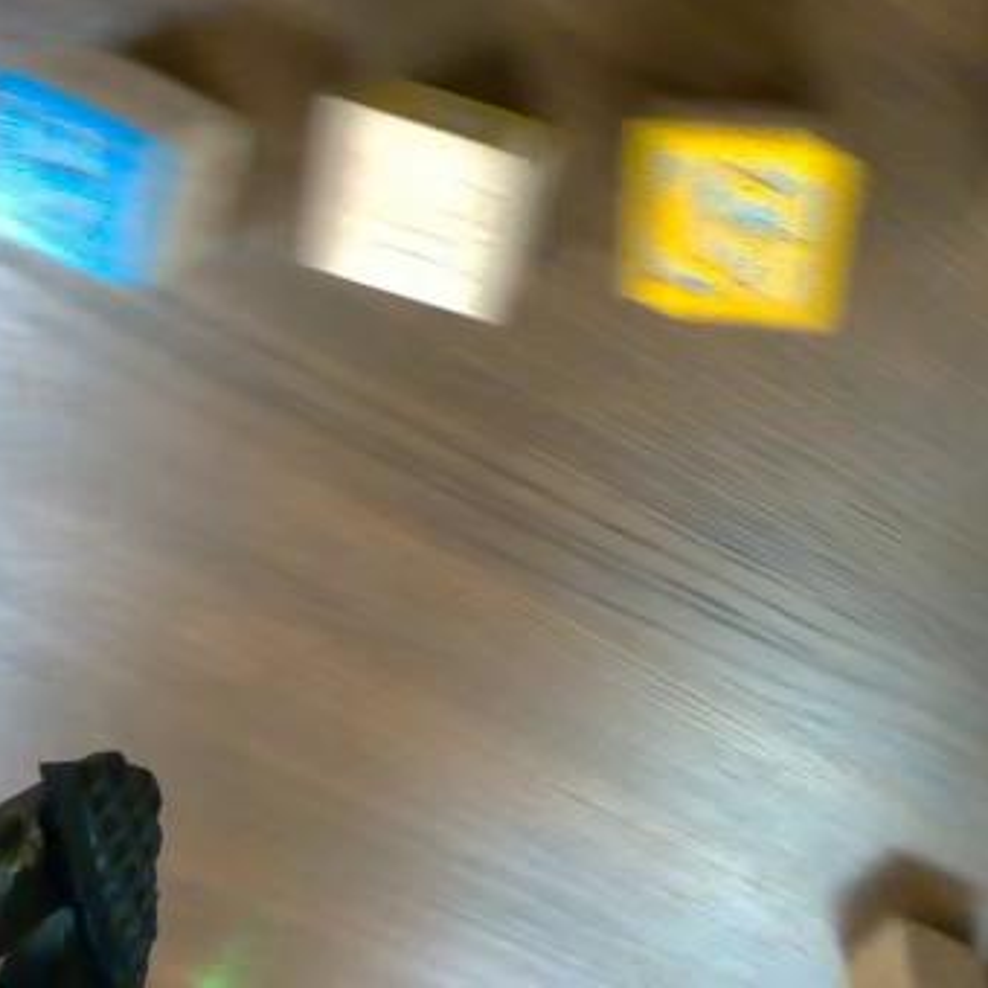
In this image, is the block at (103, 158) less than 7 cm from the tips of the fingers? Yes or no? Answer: no
